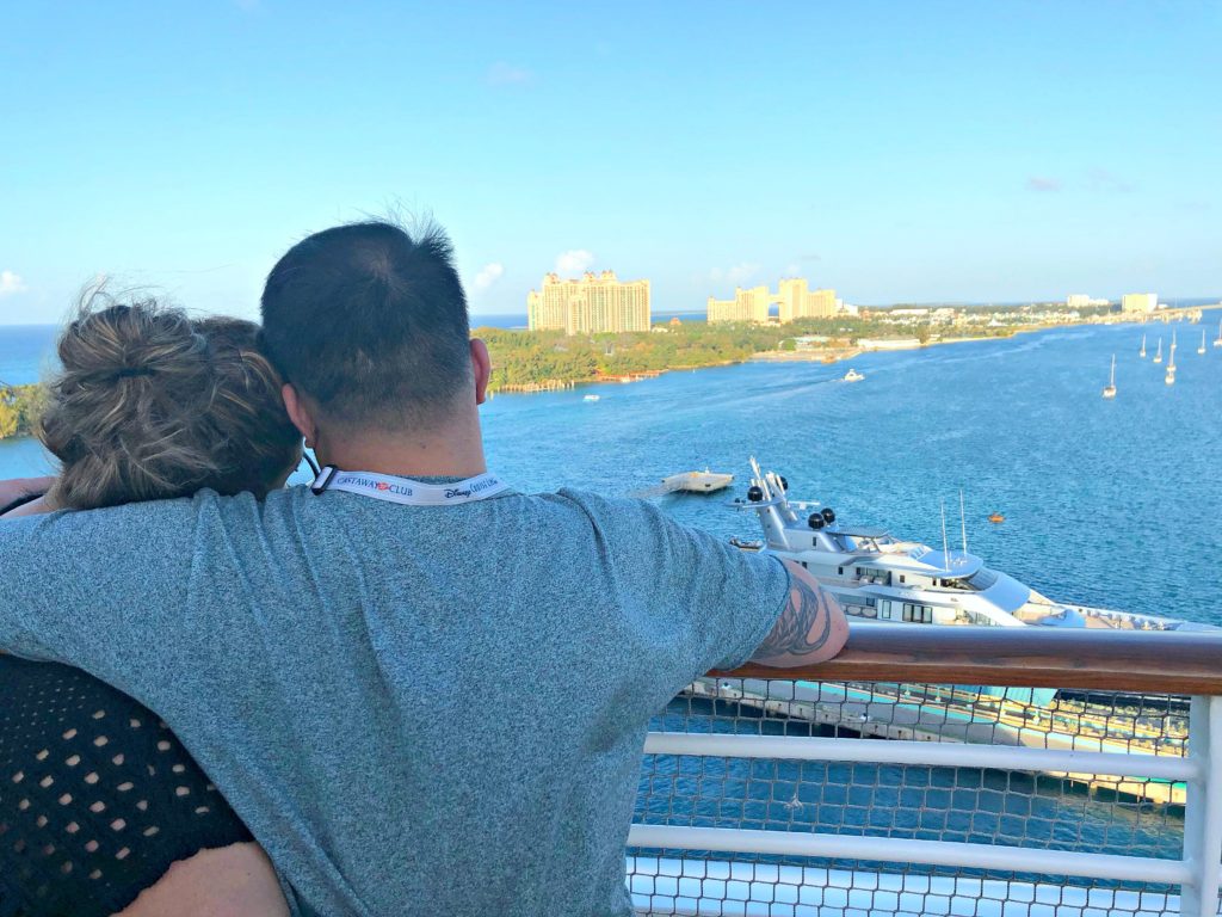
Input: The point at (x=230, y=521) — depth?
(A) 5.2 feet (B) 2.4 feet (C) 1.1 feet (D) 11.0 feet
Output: (A) 5.2 feet
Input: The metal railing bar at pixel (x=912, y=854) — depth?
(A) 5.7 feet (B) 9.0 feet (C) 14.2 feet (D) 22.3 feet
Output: (A) 5.7 feet
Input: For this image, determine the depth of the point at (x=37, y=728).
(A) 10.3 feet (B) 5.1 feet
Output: (B) 5.1 feet
